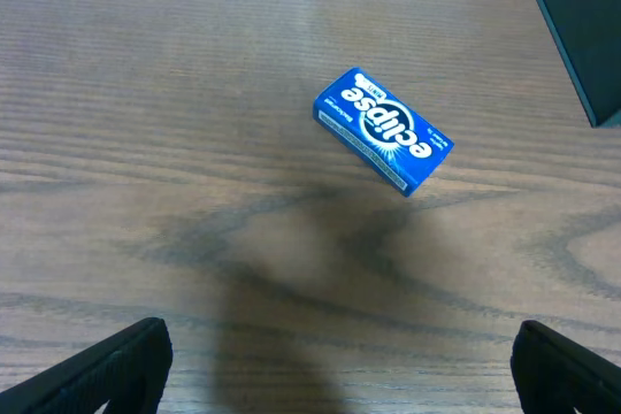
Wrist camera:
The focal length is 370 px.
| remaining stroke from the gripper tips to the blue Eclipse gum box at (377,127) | 5 inches |
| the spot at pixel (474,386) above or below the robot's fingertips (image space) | below |
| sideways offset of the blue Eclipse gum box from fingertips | 1 inch to the right |
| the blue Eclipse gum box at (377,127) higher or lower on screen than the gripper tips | higher |
